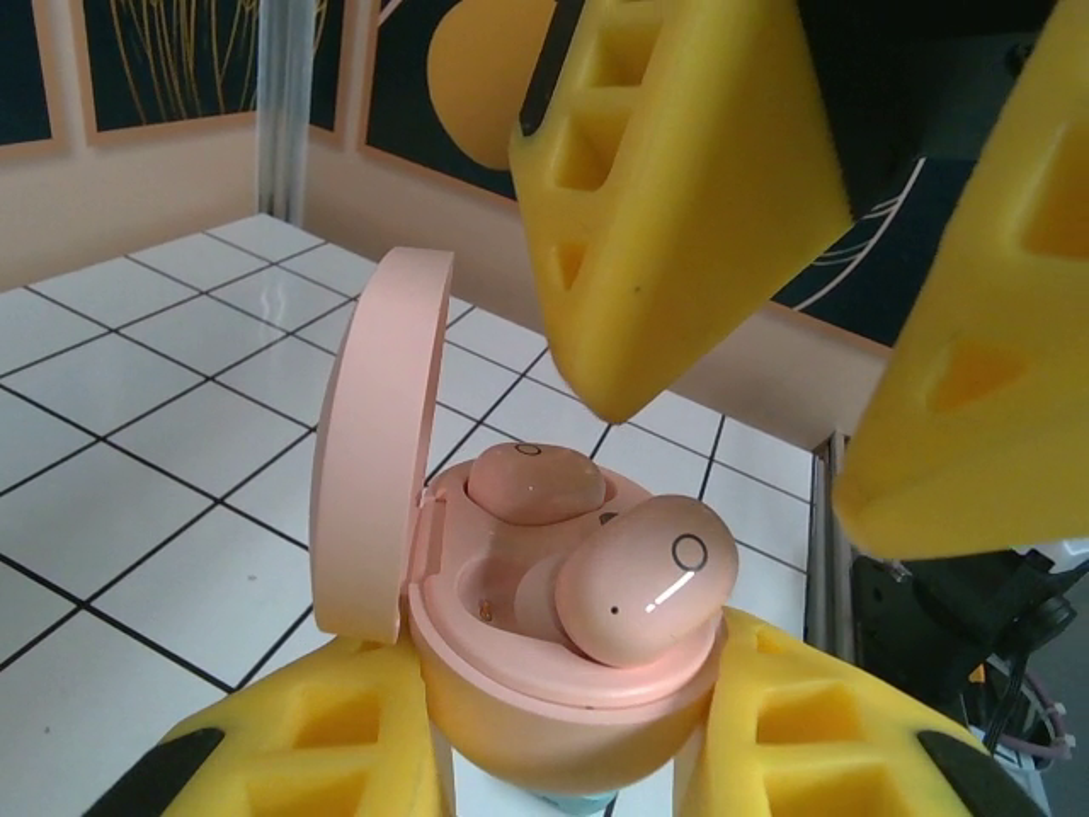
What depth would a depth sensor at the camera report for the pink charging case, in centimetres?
6.7 centimetres

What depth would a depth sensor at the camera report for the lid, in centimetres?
6.8 centimetres

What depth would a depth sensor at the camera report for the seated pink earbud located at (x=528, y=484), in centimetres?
9.6 centimetres

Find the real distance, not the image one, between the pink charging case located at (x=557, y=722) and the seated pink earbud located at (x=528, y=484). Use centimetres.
3.6 centimetres

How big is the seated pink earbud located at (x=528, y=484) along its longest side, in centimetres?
2.1 centimetres

